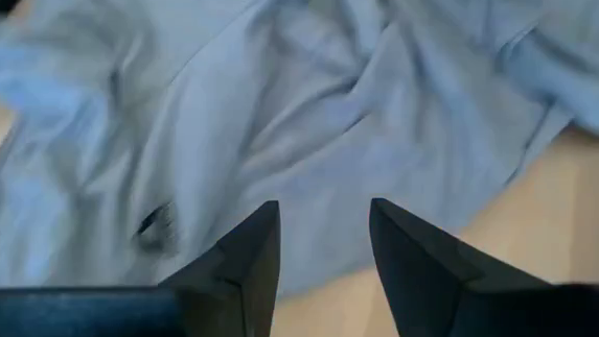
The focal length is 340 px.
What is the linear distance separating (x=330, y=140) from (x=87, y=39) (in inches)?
7.45

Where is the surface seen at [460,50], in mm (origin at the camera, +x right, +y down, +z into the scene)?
(139, -102, 293)

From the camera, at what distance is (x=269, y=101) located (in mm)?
258

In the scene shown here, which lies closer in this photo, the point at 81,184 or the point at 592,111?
the point at 81,184

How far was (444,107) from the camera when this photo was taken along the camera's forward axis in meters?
0.277

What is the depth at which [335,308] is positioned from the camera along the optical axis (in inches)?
8.88

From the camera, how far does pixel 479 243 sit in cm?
25.5

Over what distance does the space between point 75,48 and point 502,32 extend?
34.2cm

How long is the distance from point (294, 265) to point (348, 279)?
0.039 meters

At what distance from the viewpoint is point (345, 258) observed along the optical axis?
0.773 ft

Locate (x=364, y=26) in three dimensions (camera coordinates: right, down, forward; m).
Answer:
(0.054, -0.119, 0.283)

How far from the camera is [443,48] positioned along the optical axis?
29.2 cm

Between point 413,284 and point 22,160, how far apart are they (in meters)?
0.245

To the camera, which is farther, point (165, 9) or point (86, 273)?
point (165, 9)

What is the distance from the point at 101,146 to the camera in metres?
0.221

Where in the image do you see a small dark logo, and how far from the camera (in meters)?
(154, 221), 0.219 meters

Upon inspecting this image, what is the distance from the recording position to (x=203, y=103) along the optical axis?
248 mm
